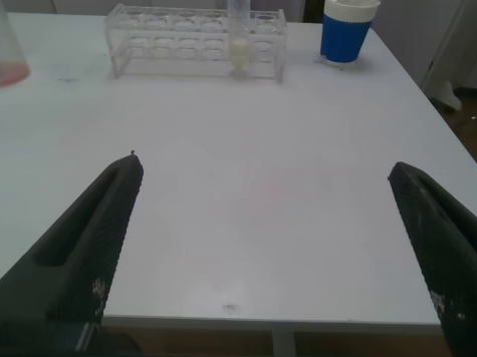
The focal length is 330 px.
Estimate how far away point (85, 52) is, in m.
0.513
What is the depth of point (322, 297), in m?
0.236
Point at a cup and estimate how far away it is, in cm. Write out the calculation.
Location: (348, 14)
Edge pixels: (322, 30), (366, 34)
Span in pixels = sqrt((366 - 322)**2 + (34 - 30)**2) = 44 px
Physical span ~ 6.3 cm
Distance = focal length * physical span / span in pixels = 330 * 6.3 / 44 = 47.2 cm
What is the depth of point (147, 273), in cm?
24.6
